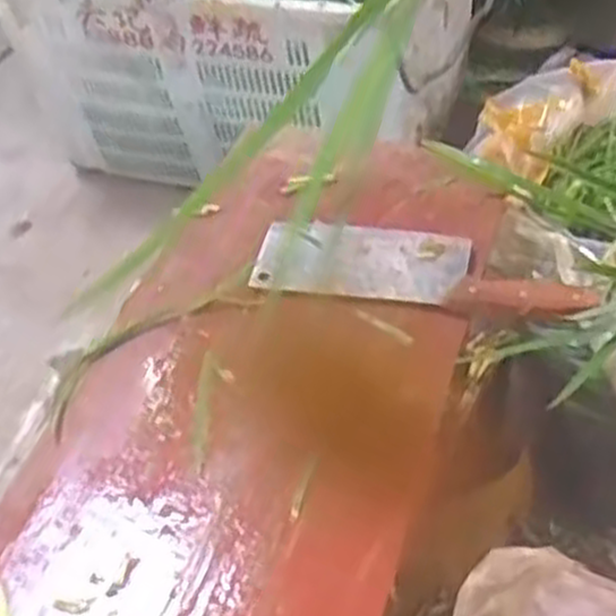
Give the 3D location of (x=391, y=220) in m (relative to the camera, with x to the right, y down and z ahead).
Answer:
(0.074, -0.077, 0.779)

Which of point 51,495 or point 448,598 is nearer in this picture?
point 51,495

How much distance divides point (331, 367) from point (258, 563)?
0.171m

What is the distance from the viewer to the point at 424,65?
4.034 ft

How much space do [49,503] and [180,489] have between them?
0.088m

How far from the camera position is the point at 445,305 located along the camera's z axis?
70.0 cm

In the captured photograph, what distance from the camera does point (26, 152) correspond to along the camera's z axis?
62.67 inches

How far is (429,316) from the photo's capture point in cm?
69.3

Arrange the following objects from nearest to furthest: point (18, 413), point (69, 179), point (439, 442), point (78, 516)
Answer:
1. point (78, 516)
2. point (439, 442)
3. point (18, 413)
4. point (69, 179)

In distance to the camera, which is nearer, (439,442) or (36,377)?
(439,442)

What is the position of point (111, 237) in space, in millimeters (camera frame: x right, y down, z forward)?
(-306, -109, 1447)

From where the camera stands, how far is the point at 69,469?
2.065ft

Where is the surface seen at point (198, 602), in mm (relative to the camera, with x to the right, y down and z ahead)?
(-67, 182, 544)

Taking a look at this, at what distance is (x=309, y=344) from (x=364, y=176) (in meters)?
0.189

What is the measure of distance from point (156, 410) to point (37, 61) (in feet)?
3.048

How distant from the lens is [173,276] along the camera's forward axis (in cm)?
74.9

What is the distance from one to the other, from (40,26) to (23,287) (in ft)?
1.221

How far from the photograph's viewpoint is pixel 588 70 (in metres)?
1.018

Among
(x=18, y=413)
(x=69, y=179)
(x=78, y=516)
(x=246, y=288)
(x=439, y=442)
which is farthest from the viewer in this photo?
(x=69, y=179)

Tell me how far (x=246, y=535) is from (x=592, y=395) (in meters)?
0.364

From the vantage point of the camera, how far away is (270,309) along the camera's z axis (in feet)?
2.322

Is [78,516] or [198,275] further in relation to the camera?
[198,275]

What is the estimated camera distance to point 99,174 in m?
1.538
